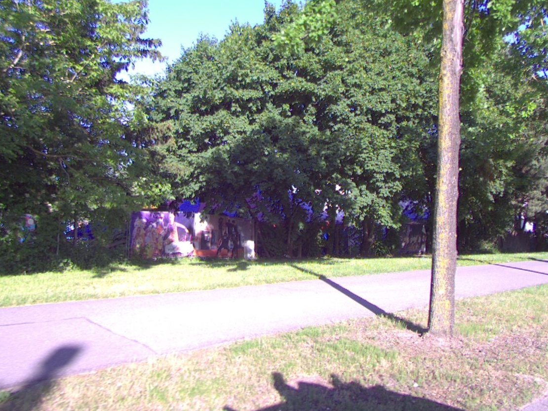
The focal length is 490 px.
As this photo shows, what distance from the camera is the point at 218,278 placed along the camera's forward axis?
32.8 ft

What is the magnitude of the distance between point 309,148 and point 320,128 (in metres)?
1.70

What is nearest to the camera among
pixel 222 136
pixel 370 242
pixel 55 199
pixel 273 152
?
pixel 55 199

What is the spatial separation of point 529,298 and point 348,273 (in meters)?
3.90

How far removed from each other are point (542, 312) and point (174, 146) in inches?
566

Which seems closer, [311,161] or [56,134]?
[56,134]

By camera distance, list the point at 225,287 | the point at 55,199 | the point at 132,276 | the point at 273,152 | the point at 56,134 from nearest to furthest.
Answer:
1. the point at 225,287
2. the point at 132,276
3. the point at 56,134
4. the point at 55,199
5. the point at 273,152

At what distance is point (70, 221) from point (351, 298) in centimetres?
972

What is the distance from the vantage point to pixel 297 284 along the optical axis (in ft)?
33.1

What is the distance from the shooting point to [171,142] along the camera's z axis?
765 inches

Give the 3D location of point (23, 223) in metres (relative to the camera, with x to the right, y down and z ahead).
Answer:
(-7.13, 0.48, 13.18)

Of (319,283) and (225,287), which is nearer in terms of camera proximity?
(225,287)

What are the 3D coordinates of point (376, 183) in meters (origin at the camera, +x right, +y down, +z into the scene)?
(3.92, -0.82, 19.70)

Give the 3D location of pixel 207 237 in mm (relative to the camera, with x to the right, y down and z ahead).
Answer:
(-2823, 1296, 20415)

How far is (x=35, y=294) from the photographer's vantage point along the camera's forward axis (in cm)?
712

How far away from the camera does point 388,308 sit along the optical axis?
26.8ft

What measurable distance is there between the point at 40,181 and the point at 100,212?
8.23 feet

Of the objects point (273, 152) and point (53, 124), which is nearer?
point (53, 124)

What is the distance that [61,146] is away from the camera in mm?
14950

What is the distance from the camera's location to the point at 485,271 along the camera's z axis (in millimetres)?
14603

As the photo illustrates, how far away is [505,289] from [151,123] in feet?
34.5

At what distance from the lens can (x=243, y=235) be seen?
862 inches

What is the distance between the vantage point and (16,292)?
7.14m
